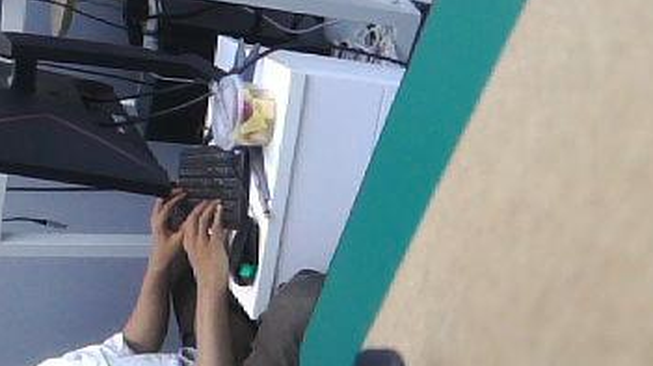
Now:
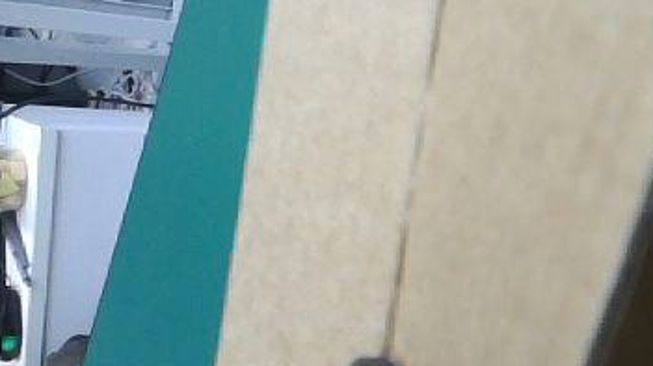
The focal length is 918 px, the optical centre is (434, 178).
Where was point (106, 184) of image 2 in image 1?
[342, 132]
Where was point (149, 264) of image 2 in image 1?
[393, 215]
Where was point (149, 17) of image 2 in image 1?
out of view
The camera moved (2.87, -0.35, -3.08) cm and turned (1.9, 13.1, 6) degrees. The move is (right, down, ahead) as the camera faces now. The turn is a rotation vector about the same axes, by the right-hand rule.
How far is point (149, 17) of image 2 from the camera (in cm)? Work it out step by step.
In image 1: out of view, so can't triangulate
Estimated depth ≈ 182.6 cm
